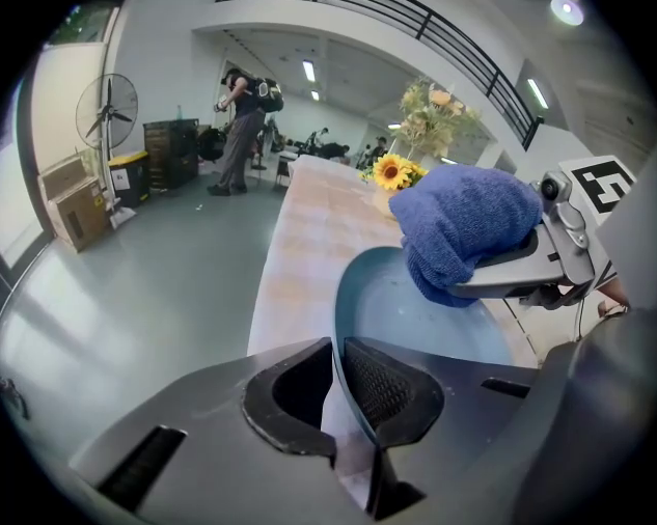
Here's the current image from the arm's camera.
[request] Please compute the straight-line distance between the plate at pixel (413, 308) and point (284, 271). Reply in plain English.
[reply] Estimated: 5.8 in.
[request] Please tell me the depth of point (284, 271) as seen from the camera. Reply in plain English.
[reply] Estimated at 6.6 in.
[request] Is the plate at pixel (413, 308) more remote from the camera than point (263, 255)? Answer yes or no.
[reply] No.
